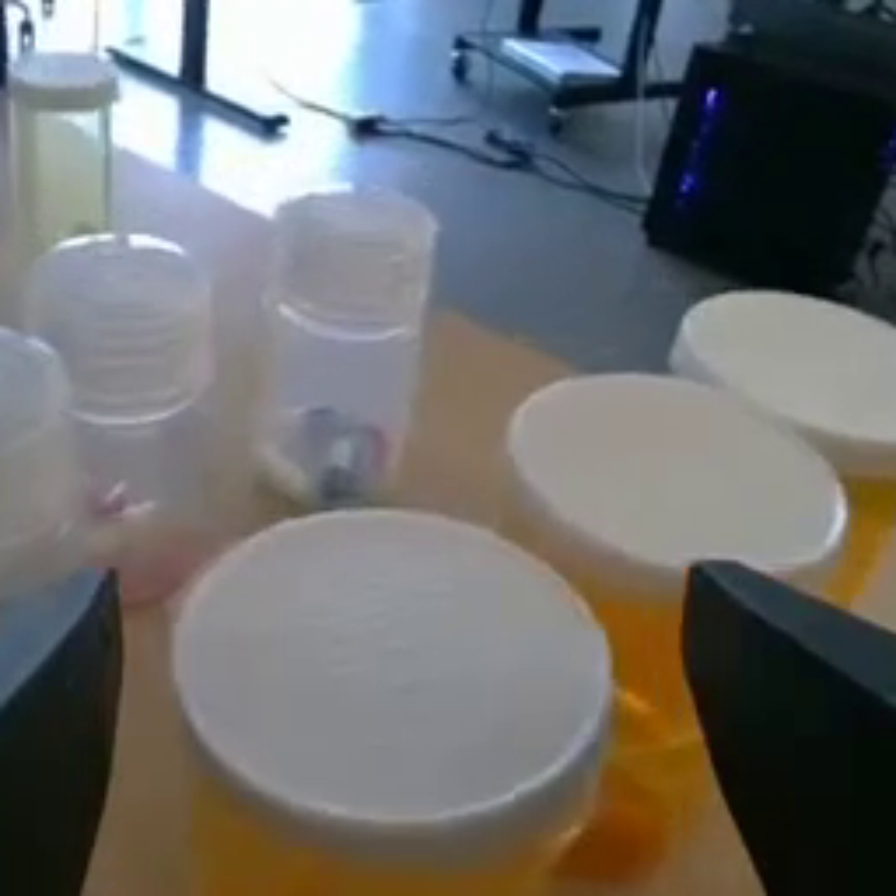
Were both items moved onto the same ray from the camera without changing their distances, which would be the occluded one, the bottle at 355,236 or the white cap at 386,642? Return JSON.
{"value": "the bottle"}
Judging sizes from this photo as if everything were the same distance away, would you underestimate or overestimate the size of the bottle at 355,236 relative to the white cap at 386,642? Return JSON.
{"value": "underestimate"}
